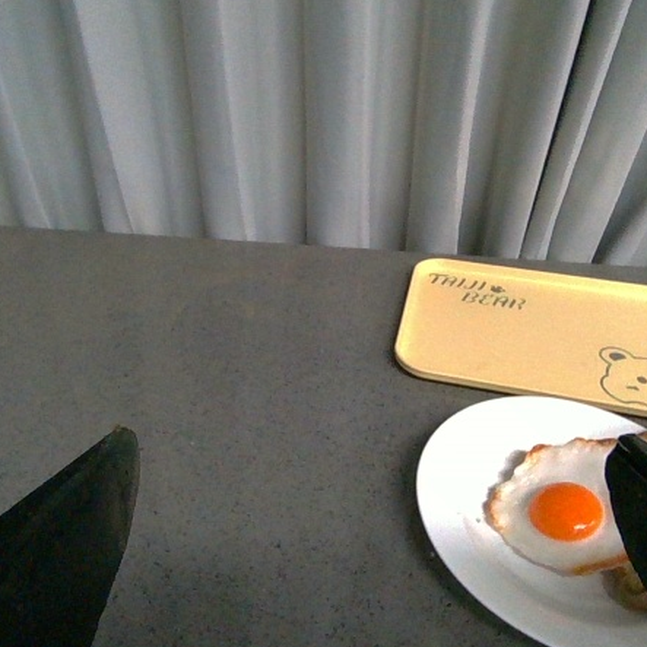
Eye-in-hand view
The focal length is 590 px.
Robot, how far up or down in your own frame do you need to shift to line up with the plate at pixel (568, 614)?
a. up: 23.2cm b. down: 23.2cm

b. down: 23.2cm

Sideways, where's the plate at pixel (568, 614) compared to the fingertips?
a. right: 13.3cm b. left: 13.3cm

a. right: 13.3cm

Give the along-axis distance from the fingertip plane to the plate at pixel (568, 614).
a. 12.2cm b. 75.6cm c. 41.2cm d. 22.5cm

a. 12.2cm

